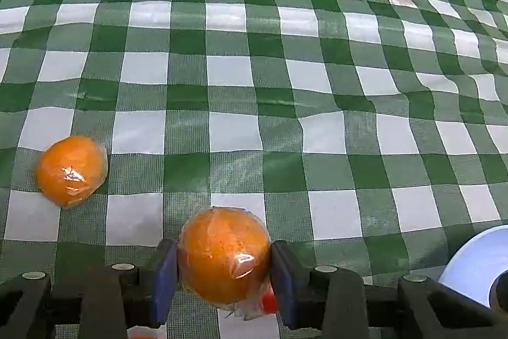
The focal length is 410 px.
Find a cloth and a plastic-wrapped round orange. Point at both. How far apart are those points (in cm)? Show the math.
Cloth: pixel (376, 17), depth ≈ 34.0 cm
Plastic-wrapped round orange: pixel (223, 244), depth ≈ 13.1 cm
Offset in the image plane ≈ 20.3 cm
Depth offset = 34.0 − 13.1 = 20.9 cm
Total distance = √(offset in the image plane² + depth offset²) = √(20.3² + 20.9²) = 29.1 cm
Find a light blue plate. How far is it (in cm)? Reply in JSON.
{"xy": [502, 249], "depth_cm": 22.6}
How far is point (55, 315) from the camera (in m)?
0.085
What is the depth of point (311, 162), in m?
0.257
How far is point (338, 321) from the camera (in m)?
0.074
